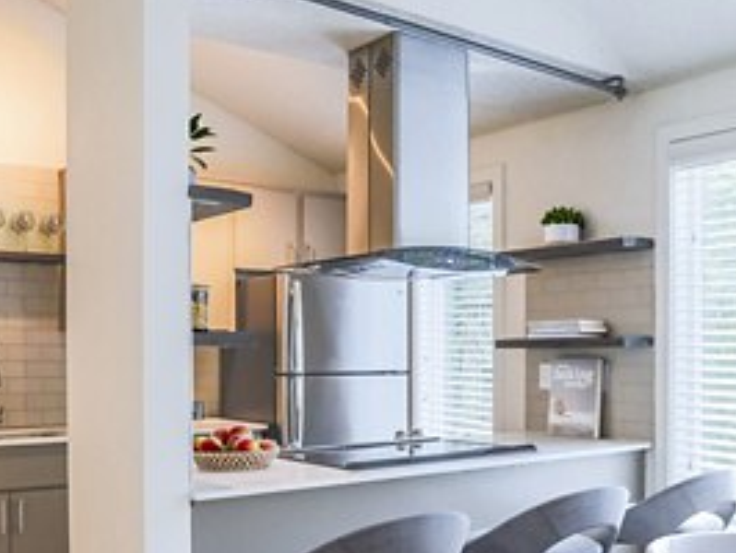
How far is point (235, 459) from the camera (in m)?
2.98
